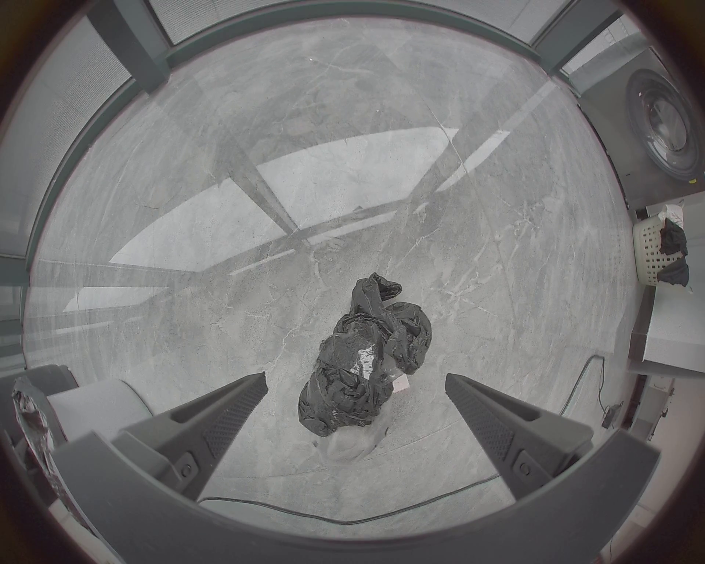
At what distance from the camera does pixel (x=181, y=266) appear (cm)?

19.2 cm

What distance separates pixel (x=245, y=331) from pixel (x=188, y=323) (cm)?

8.6 cm

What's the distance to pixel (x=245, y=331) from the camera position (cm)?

19.8 cm

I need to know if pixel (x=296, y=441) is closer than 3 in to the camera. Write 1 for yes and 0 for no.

0

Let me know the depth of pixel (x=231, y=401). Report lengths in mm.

62 mm

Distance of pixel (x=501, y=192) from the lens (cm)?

22.3 cm

